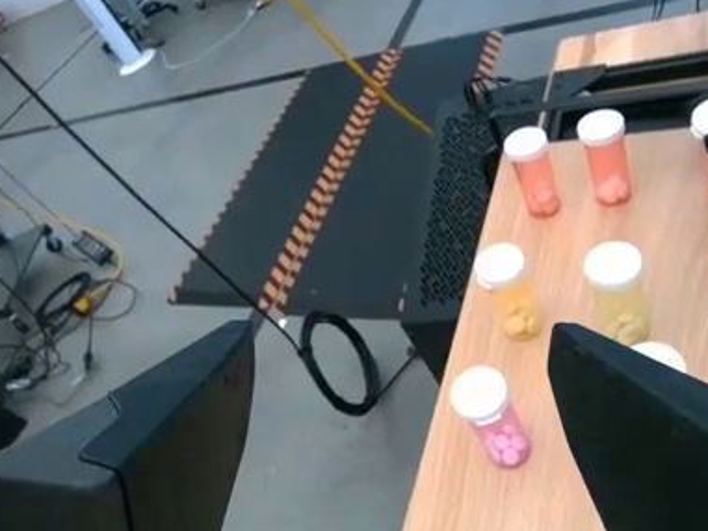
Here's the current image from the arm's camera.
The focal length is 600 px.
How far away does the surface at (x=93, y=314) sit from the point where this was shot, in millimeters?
2437
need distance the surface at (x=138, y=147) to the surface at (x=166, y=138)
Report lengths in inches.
7.7
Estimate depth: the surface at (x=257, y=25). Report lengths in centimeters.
375.5
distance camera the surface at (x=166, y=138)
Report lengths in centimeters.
326.4
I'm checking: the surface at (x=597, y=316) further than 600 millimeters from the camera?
no
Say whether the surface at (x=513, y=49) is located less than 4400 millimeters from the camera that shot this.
yes
